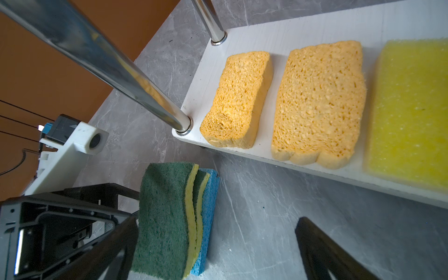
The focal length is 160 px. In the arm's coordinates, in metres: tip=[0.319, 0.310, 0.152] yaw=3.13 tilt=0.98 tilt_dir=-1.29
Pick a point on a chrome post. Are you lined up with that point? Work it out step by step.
Chrome post: pixel (52, 19)
Spot straight below the gripper: (258, 220)
Error right in the image ≈ -0.079 m
Error up in the image ≈ 0.114 m
Image right, in the arm's axes = (cos(yaw), sin(yaw)) = (cos(3.13), sin(3.13)) = (-1.000, 0.012)
Image up, in the arm's axes = (-sin(yaw), cos(yaw)) = (-0.012, -1.000)
Move = error right × image right + error up × image up = -0.079 × (-1.000, 0.012) + 0.114 × (-0.012, -1.000) = (0.078, -0.115) m
Goal = tip + move = (0.319, 0.310) + (0.078, -0.115) = (0.397, 0.195) m
Distance to move = √(0.078² + (-0.115)²) = 0.139 m
Lined up (within 0.02 m)? 0.139 ≥ 0.02, so no
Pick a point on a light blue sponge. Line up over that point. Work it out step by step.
Light blue sponge: pixel (210, 191)
Spot straight below the gripper: (258, 220)
Error right in the image ≈ -0.058 m
Error up in the image ≈ 0.035 m
Image right, in the arm's axes = (cos(yaw), sin(yaw)) = (cos(3.13), sin(3.13)) = (-1.000, 0.012)
Image up, in the arm's axes = (-sin(yaw), cos(yaw)) = (-0.012, -1.000)
Move = error right × image right + error up × image up = -0.058 × (-1.000, 0.012) + 0.035 × (-0.012, -1.000) = (0.058, -0.036) m
Goal = tip + move = (0.319, 0.310) + (0.058, -0.036) = (0.377, 0.274) m
Distance to move = √(0.058² + (-0.036)²) = 0.068 m
Lined up already (within 0.02 m)? 0.068 ≥ 0.02, so no
